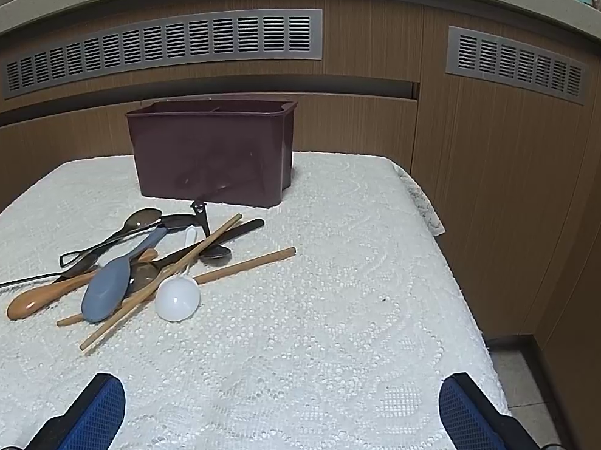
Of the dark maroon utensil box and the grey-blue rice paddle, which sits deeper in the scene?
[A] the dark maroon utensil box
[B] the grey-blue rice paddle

A

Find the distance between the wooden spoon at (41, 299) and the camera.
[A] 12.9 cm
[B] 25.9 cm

B

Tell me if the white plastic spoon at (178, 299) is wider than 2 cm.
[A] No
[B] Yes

B

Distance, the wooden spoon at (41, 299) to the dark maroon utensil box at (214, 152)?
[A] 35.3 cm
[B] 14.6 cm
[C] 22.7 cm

C

